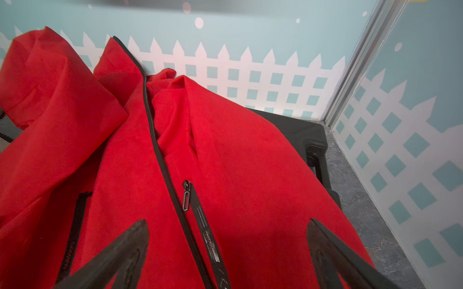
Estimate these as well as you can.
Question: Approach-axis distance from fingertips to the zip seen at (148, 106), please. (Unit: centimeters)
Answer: 22.9 cm

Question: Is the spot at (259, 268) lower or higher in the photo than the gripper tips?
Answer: lower

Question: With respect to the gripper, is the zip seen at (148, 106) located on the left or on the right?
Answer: left

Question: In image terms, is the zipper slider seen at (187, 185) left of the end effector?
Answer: yes

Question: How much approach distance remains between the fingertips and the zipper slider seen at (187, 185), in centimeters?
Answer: 11.7 cm

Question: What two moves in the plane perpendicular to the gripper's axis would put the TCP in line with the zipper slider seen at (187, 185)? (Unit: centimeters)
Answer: 6.0 cm to the left / 6.9 cm down

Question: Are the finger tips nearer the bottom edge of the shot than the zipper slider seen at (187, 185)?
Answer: yes

